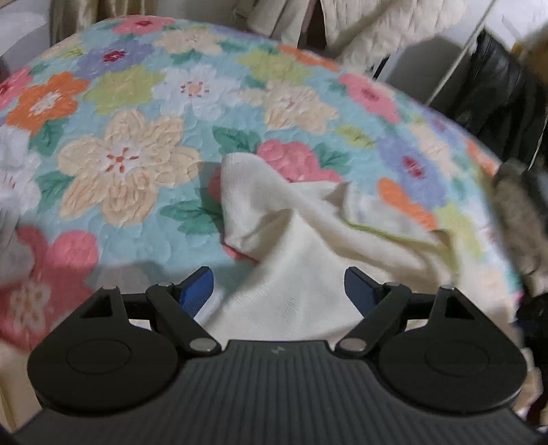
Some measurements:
Operator: Is the surface at (x=444, y=176) nearer to the camera than the surface at (x=101, y=127), or the other way round?
Robot: surface at (x=101, y=127)
Operator: How far is the surface at (x=251, y=288) from me, looking through this camera (inches)? Leave out the unit.
Robot: 7.7
Operator: Under 20 in from the camera, the surface at (x=323, y=40)? Return a boolean.
Robot: false
Operator: Depth estimate for the surface at (x=192, y=28), please. Measure in inches. Leave out the unit.
Robot: 18.5
Operator: Say the depth of the surface at (x=268, y=85). Measure in inches. Leave out the unit.
Robot: 15.2
Operator: How much distance lies between the surface at (x=251, y=288) and the surface at (x=444, y=176), point to point (inches)? Leave out the unit.
Robot: 16.3
Operator: Not the pixel distance, the real one: how far is the surface at (x=268, y=85) from the surface at (x=445, y=138) (inches)? Leave out the unit.
Robot: 17.9
Operator: Say whether the surface at (x=445, y=138) is located less than 50 in from the camera that shot this. Return a boolean.
Robot: true
